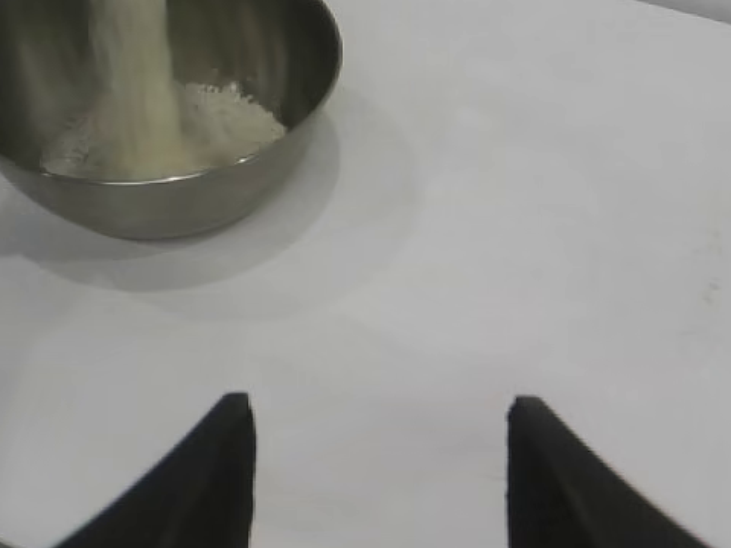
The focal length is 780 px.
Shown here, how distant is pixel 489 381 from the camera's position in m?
0.420

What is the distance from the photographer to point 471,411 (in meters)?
0.408

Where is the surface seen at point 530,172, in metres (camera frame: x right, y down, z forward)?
(0.112, -0.068, 0.523)

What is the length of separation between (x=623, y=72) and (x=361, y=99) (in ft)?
0.682

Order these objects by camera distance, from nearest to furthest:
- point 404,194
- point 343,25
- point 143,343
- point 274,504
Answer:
1. point 274,504
2. point 143,343
3. point 404,194
4. point 343,25

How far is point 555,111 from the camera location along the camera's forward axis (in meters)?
0.564

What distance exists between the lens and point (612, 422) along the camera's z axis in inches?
16.06

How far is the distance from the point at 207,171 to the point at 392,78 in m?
0.238

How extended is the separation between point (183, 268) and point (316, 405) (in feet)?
0.391

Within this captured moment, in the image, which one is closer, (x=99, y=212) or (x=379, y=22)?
(x=99, y=212)

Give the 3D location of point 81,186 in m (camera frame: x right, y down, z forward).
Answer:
(-0.135, -0.042, 0.376)

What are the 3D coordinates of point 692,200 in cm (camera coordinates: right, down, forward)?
(21.6, -4.9, 51.3)

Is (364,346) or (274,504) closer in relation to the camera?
(274,504)

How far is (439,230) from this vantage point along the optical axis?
48.6 cm

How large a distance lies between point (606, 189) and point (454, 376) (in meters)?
0.185

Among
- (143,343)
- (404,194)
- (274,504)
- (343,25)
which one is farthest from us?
(343,25)

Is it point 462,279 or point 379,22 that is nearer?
point 462,279

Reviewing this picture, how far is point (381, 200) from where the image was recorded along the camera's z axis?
0.500 meters

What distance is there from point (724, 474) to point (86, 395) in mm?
323

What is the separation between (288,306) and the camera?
0.445 meters

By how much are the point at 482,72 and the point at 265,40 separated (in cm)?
17.2

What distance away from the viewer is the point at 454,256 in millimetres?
474

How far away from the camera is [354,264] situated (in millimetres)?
466
